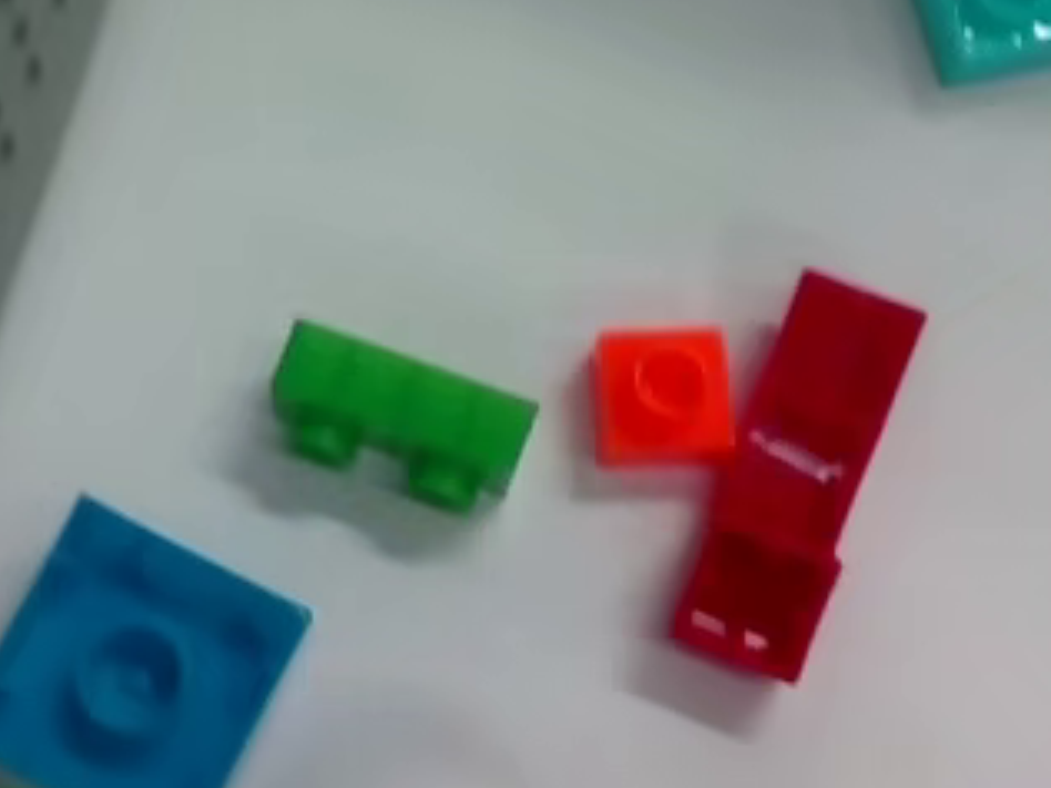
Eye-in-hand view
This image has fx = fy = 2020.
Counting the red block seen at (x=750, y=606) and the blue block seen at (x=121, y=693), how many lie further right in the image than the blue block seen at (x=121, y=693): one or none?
one

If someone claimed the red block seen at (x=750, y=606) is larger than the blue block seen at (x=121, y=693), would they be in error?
yes

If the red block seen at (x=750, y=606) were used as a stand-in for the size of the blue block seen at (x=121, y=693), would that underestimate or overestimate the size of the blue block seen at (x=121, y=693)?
underestimate

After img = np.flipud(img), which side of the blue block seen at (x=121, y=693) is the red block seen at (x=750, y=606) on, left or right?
right

